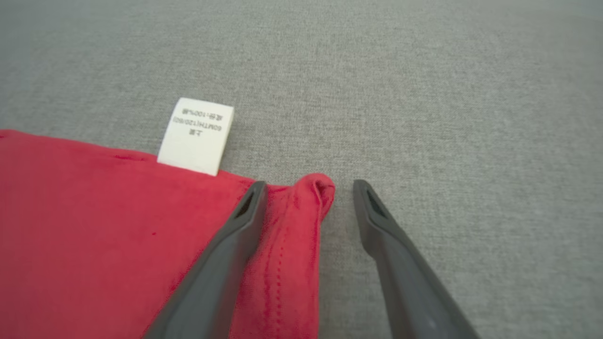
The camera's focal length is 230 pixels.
is the camera less than 20 cm away from the tag near (196, 136)
=> Yes
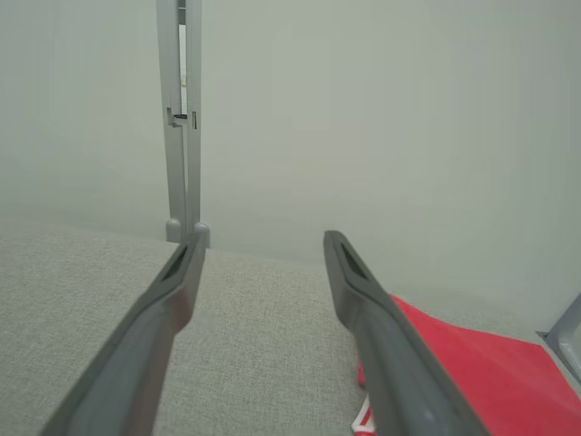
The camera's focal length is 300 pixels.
is the camera less than 200 cm away from the spot at (150, 226)
=> Yes
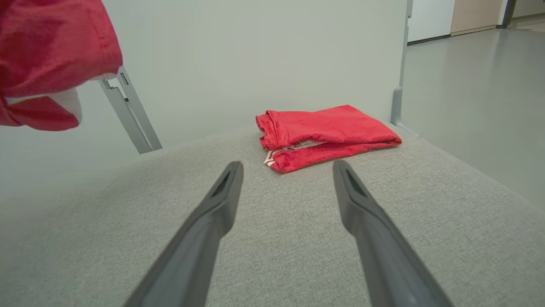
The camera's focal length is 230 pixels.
is the camera less than 50 cm away from the grey cushion near (284, 241)
=> Yes
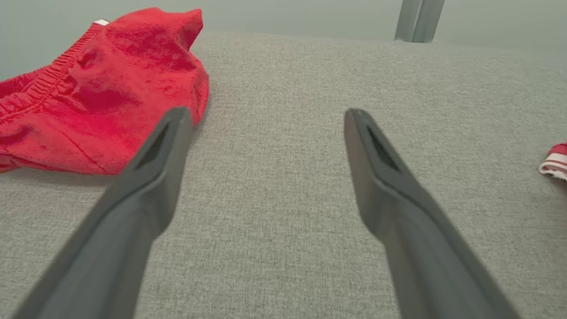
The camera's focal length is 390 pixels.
is the camera less than 3.6 cm away from the spot at (430, 291)
=> No
